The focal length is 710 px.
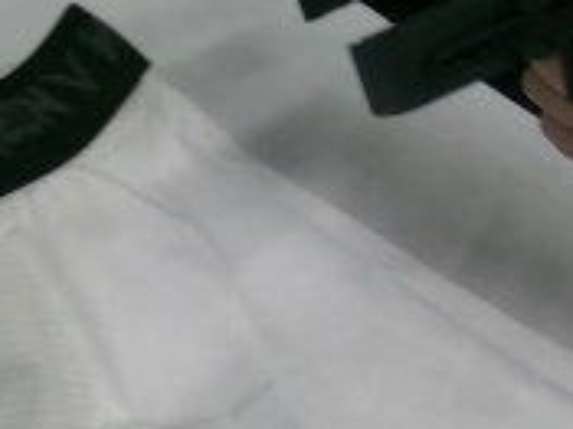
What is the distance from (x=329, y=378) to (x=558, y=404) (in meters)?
0.09

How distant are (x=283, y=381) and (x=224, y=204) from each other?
0.08 metres

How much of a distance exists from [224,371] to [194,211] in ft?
0.22

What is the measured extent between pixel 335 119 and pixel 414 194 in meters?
0.05

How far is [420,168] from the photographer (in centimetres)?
34.0

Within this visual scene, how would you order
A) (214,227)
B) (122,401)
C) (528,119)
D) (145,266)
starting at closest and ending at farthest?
(122,401) → (145,266) → (214,227) → (528,119)

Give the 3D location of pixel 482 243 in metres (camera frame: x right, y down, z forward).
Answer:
(0.083, 0.013, 0.316)

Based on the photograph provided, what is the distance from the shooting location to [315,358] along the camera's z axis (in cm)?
22.6

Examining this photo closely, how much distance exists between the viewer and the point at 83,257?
0.21 metres

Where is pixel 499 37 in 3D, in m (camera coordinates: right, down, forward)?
(0.064, -0.054, 0.230)

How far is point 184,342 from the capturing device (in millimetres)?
206

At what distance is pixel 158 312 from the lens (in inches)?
8.28

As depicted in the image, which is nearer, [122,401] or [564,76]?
[122,401]

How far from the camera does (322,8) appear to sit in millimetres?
289

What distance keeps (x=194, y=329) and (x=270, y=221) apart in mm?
66

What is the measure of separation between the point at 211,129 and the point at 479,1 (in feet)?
0.37

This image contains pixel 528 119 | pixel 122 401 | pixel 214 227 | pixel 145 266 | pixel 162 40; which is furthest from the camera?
pixel 528 119

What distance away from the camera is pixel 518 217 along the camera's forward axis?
1.135 ft

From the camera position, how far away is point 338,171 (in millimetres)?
311

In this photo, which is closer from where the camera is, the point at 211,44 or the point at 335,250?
the point at 335,250

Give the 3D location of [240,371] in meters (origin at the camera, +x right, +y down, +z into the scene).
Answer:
(-0.014, 0.047, 0.208)

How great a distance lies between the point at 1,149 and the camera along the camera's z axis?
19.1cm

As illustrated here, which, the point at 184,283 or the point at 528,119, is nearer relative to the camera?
the point at 184,283
